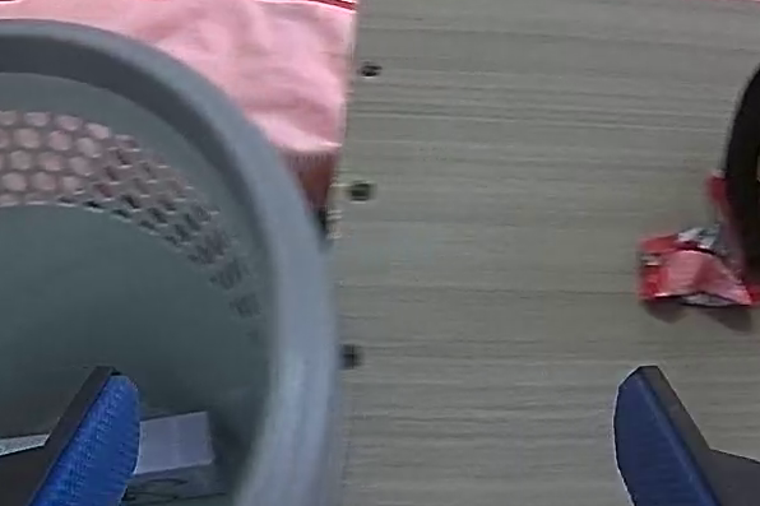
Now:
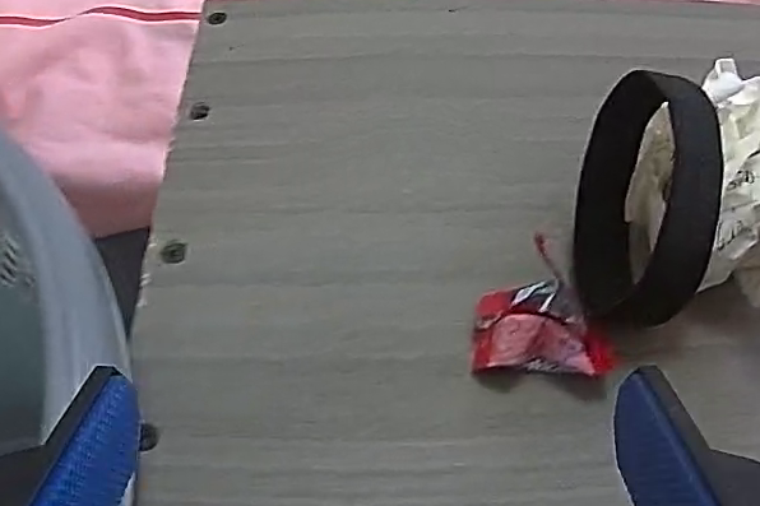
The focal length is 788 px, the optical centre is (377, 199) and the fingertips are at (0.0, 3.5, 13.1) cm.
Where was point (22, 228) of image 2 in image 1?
[227, 155]
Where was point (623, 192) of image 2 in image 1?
[757, 156]
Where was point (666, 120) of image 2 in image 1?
out of view
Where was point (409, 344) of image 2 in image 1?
[584, 279]
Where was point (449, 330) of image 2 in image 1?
[617, 268]
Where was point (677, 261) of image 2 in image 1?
out of view
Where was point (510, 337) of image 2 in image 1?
[680, 270]
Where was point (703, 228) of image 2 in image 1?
out of view
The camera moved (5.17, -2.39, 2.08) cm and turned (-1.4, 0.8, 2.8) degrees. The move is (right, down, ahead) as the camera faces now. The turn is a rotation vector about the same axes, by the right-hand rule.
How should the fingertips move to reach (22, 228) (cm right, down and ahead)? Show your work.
Match in image 1: (227, 155)
Lens distortion: too large to triangulate
Depth by eye ~ 19.9 cm
Right of the camera ~ -9.7 cm
Down from the camera ~ 0.8 cm
From the fingertips = (right, down, depth) - fingertips = (-9.7, 0.8, 19.9) - (0.0, 3.5, 13.1) = (-9.7, -2.7, 6.8) cm
Between the fingers? no
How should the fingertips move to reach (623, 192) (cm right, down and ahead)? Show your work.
Match in image 1: (757, 156)
Lens distortion: too large to triangulate
Depth by eye ~ 21.4 cm
Right of the camera ~ 6.9 cm
Down from the camera ~ -0.2 cm
From the fingertips = (right, down, depth) - fingertips = (6.9, -0.2, 21.4) - (0.0, 3.5, 13.1) = (6.9, -3.7, 8.3) cm
Between the fingers? no
